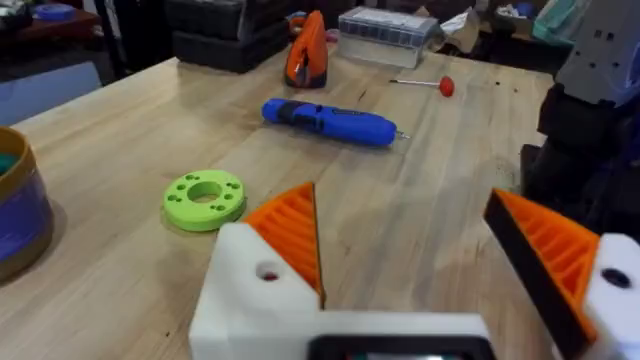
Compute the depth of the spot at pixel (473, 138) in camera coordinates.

Depth: 58 cm.

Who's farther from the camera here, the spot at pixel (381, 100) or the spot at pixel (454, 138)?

The spot at pixel (381, 100) is deeper.

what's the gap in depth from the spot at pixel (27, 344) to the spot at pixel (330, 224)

I'd say 12 cm.

